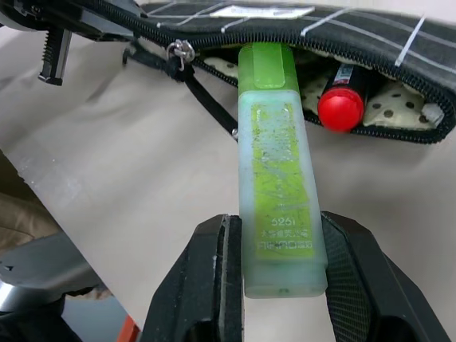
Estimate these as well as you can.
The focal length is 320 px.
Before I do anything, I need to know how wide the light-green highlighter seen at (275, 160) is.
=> approximately 2.4 cm
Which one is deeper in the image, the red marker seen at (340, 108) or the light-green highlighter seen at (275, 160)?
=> the red marker
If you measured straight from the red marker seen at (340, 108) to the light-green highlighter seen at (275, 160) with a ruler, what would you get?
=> approximately 4.4 cm
